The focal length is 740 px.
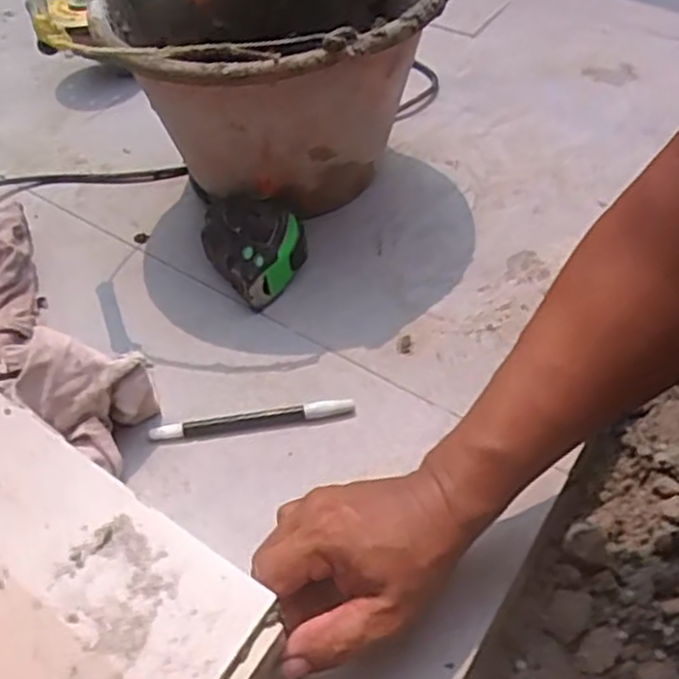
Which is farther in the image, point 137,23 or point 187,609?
point 137,23

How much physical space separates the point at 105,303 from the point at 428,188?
0.31 meters

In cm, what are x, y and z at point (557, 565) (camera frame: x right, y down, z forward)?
(14.2, 14.6, 51.5)

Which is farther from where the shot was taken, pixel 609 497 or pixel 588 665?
pixel 609 497

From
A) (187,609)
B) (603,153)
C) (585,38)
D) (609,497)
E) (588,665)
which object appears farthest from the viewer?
(585,38)

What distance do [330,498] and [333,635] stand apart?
68 mm

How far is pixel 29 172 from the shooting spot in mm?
721

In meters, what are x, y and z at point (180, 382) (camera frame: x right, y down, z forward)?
(-0.120, 0.031, 0.564)

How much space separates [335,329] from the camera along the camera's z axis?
58.9 centimetres

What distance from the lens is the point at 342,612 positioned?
39.2 cm

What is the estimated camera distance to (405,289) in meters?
0.62

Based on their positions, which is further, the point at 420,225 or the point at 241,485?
the point at 420,225

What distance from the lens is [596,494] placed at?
0.56 metres

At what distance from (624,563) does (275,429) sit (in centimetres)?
25.1

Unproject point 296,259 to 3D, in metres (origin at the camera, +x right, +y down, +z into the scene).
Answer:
(-0.036, -0.067, 0.613)

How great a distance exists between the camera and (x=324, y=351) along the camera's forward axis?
1.892ft

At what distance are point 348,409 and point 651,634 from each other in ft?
0.78

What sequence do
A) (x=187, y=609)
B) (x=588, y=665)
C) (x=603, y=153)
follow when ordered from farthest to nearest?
(x=603, y=153) → (x=588, y=665) → (x=187, y=609)

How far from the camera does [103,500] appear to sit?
1.297ft

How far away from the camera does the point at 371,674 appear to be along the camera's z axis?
433 millimetres

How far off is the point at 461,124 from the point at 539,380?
1.403ft

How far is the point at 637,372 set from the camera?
0.39 metres

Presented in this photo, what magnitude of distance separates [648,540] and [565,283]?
0.22 m
